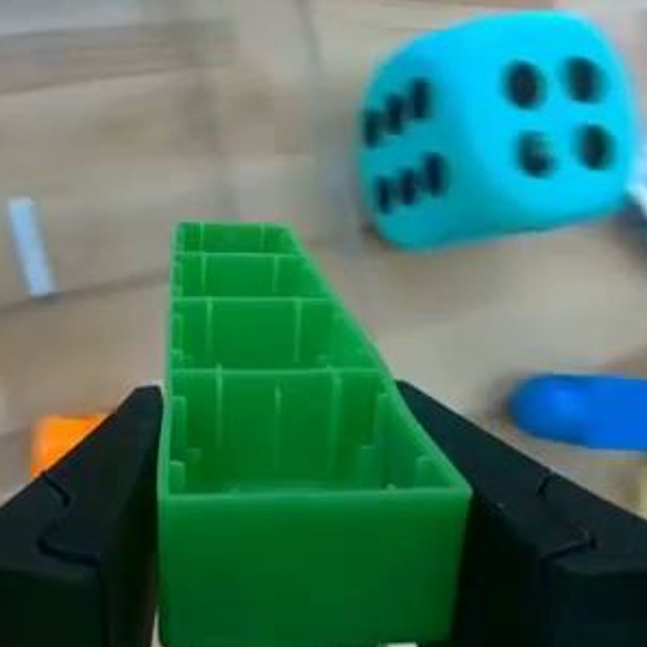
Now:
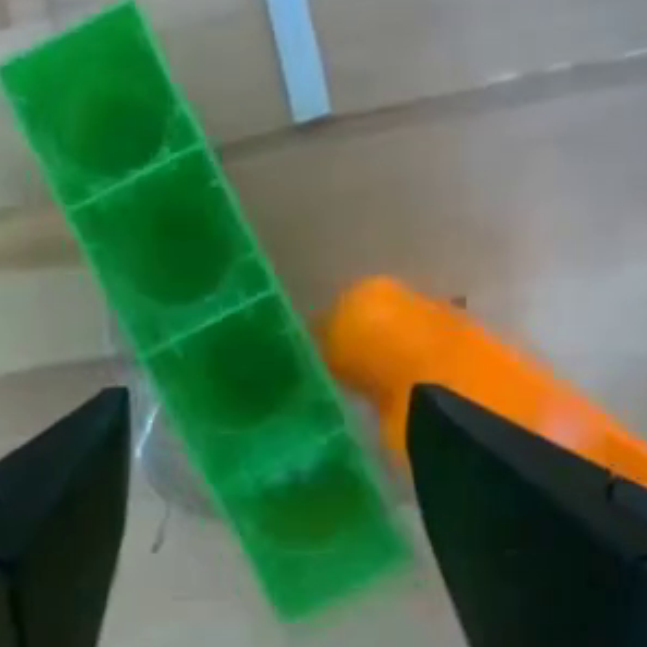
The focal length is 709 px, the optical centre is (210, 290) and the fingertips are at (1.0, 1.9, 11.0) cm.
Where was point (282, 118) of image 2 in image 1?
[22, 293]
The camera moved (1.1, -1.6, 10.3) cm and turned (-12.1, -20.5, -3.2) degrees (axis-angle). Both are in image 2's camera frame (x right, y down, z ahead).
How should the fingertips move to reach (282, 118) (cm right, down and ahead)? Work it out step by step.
Same point in image 1: (22, 293)
Lens distortion: small, but the point shifts too little to triangulate reliably
Depth by eye ≈ 17.6 cm
Right of the camera = (x - centre x) * depth / focal length = (282 - 210) * 17.6 / 709 = 1.8 cm
Down from the camera = (y - centre y) * depth / focal length = (118 - 290) * 17.6 / 709 = -4.3 cm
From the fingertips = (right, down, depth) - fingertips = (1.8, -4.3, 17.6) - (1.0, 1.9, 11.0) = (0.8, -6.2, 6.6) cm
Between the fingers? no
